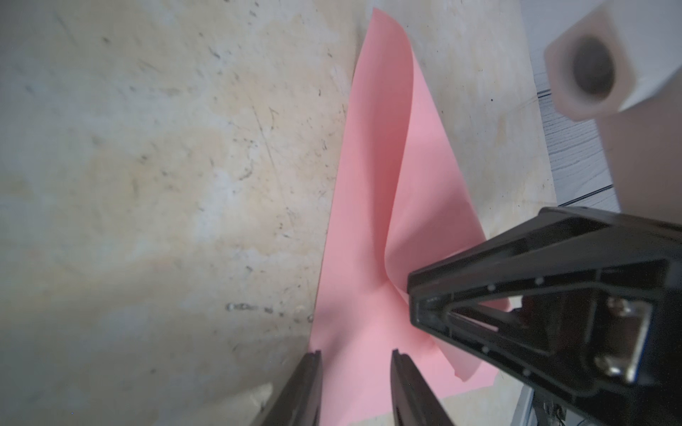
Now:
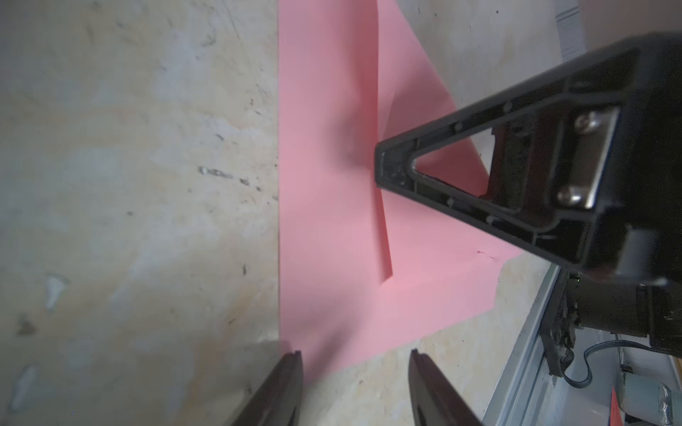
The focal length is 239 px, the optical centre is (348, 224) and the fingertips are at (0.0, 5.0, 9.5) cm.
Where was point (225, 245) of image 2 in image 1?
[245, 384]
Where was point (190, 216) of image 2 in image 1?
[214, 359]
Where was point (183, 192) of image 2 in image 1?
[208, 335]
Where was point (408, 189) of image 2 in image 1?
[443, 334]
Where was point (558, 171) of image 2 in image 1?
[593, 337]
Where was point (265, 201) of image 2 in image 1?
[287, 326]
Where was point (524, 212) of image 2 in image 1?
[558, 359]
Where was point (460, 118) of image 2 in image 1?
[492, 280]
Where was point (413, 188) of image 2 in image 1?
[448, 334]
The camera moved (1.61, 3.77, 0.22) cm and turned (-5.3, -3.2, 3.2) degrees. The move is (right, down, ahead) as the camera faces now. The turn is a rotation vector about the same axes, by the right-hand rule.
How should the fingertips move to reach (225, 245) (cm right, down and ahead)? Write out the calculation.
Same point in image 1: (245, 384)
Lens distortion: small
Corrected for the turn = (245, 384) rotated by (5.3, 3.2, -3.2) degrees = (273, 356)
Shift in y = 356 - 245 = 111 px
Pixels from centre = 356 - 224 = 132 px
Depth = (focal length · move down - pixels from centre · move ahead) / shift = (239 · 3.77 - 132 · 0.22) / 111 = (901.03 - 29.04) / 111 = 871.99 / 111 = 7.9 cm
Right of the camera = (x - centre x) · depth / focal length = (225 - 348) · 7.9 / 239 = -4.1 cm
Down from the camera = (y - centre y) · depth / focal length = (245 - 224) · 7.9 / 239 = 0.7 cm
From the fingertips = (right, down, depth) - fingertips = (-4.1, 0.7, 7.9) - (0.0, 5.0, 9.5) = (-4.1, -4.3, -1.6) cm
If I closed now, would that point be between the fingertips? no
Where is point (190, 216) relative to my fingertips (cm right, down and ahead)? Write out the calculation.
Same point in image 1: (214, 359)
Lens distortion: small
Corrected for the turn = (214, 359) rotated by (5.3, 3.2, -3.2) degrees = (243, 334)
Shift in y = 334 - 216 = 118 px
Pixels from centre = 334 - 224 = 110 px
Depth = (focal length · move down - pixels from centre · move ahead) / shift = (239 · 3.77 - 110 · 0.22) / 118 = (901.03 - 24.2) / 118 = 876.83 / 118 = 7.4 cm
Right of the camera = (x - centre x) · depth / focal length = (190 - 348) · 7.4 / 239 = -4.9 cm
Down from the camera = (y - centre y) · depth / focal length = (216 - 224) · 7.4 / 239 = -0.2 cm
From the fingertips = (right, down, depth) - fingertips = (-4.9, -0.2, 7.4) - (0.0, 5.0, 9.5) = (-4.9, -5.2, -2.1) cm
If I closed now, would that point be between the fingertips? no
